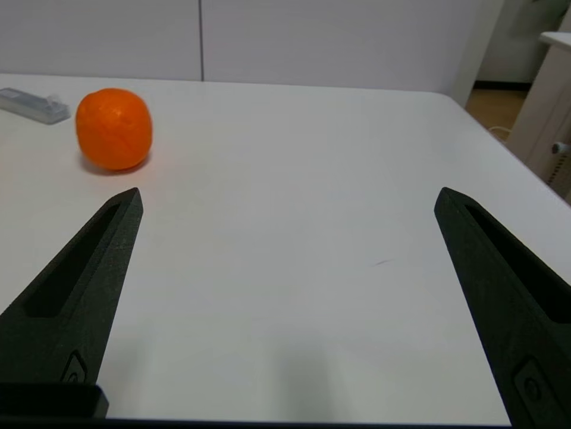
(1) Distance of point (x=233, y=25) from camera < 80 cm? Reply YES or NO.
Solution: YES
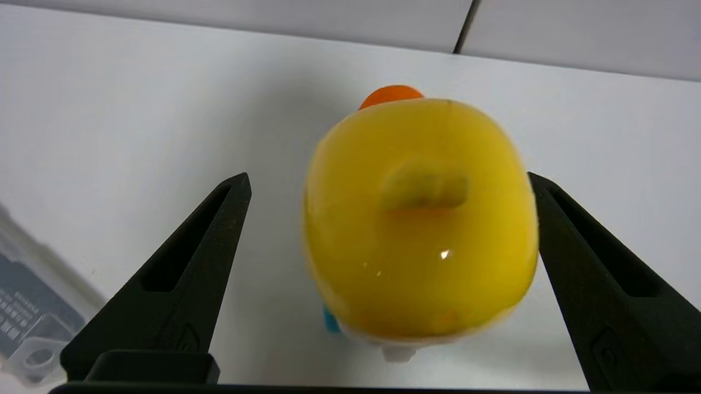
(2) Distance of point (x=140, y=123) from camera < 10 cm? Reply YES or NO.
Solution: NO
